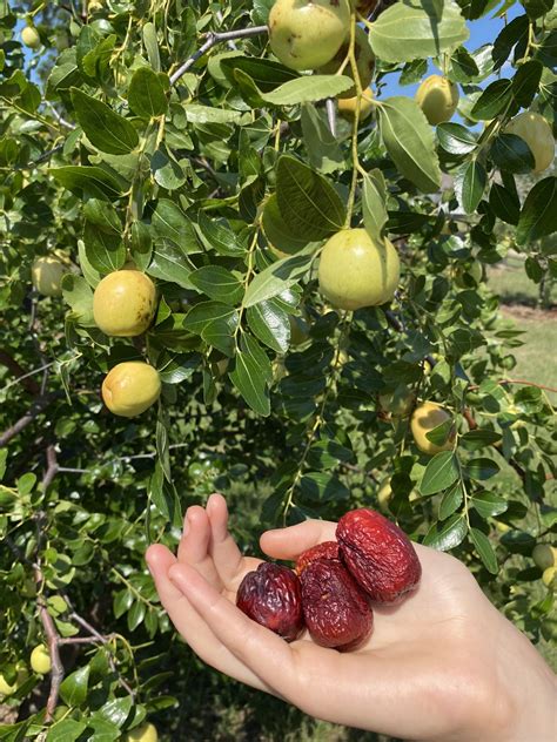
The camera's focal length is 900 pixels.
Query: Work out how far the yellow-green jujube fruit @ <357, 270> is from the camera's viewpoint. Report lengths in cm. Round it. Answer in JSON.
Result: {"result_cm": 42}
Query: How far is it from the yellow-green jujube fruit @ <357, 270> over to the spot at <341, 254>, in cm? Round it. Answer in JSON.
Result: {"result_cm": 1}
Query: What is the true 3D distance from the green leaf @ <410, 142> to the spot at <447, 618>, in cm? Round it. Answer in JSON.
Result: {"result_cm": 31}
Query: The green leaf @ <410, 142> or the spot at <487, 106>, farther from camera? Answer in JSON.
Result: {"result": "spot at <487, 106>"}
Query: What's the camera depth reading for the spot at <341, 254>, in cm? Round it. Answer in JSON.
Result: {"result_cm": 42}
